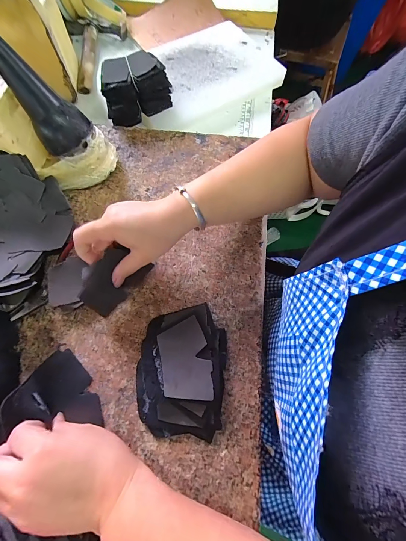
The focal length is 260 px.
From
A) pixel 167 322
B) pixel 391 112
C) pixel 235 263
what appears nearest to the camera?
pixel 391 112

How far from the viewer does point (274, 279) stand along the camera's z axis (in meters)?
0.462

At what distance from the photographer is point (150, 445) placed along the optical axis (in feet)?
0.926

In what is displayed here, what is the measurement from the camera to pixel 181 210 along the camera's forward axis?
0.287m

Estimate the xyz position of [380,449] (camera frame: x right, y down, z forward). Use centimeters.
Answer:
(9.7, 9.8, 14.3)

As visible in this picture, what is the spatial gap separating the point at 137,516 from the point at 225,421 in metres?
0.124

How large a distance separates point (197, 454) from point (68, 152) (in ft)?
1.310

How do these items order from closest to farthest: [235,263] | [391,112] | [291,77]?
1. [391,112]
2. [235,263]
3. [291,77]

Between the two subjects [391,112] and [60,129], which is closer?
[391,112]

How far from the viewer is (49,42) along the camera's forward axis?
410mm

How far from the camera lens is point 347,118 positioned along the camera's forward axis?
23.4 cm

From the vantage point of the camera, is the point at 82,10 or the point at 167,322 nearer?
the point at 167,322

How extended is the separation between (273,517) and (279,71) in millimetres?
739

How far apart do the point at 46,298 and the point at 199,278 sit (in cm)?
19.3

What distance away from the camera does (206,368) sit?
11.43 inches

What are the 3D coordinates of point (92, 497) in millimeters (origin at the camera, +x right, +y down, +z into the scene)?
(-83, 171, 197)

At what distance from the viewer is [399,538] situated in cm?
12.5

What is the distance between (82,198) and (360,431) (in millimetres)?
414

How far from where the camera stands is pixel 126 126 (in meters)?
0.455

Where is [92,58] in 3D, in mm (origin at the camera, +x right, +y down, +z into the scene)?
(-222, -427, 526)

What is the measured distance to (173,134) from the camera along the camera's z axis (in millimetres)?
442

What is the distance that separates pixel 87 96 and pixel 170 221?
412mm

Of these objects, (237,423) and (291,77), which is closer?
(237,423)
